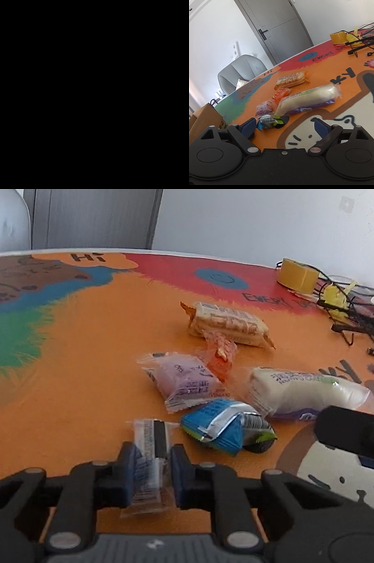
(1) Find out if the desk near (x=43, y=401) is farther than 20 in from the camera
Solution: No.
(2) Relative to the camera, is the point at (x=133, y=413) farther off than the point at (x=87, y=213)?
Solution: No.
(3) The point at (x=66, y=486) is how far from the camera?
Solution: 3.2 in.
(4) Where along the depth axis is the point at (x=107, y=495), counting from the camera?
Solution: 3.7 in.
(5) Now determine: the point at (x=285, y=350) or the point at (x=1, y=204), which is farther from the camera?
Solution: The point at (x=1, y=204).
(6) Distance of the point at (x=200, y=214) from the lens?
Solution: 56.7 in.
